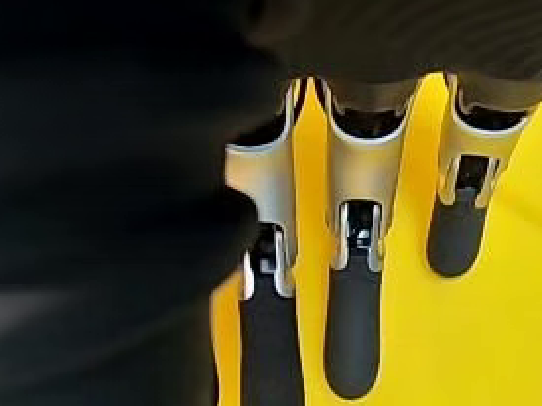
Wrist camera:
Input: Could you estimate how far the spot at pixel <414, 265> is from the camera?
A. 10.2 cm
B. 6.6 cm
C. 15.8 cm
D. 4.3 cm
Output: C.
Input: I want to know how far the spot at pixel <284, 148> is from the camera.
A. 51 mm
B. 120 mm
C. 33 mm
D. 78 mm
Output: B.
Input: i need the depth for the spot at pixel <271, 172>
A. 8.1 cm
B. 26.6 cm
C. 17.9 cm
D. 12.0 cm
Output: D.
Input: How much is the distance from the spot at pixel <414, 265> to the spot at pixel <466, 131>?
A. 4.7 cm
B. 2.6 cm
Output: A.
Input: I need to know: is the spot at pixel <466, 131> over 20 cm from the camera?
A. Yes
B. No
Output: B.
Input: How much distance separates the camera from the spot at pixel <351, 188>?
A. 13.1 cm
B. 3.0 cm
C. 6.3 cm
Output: A.
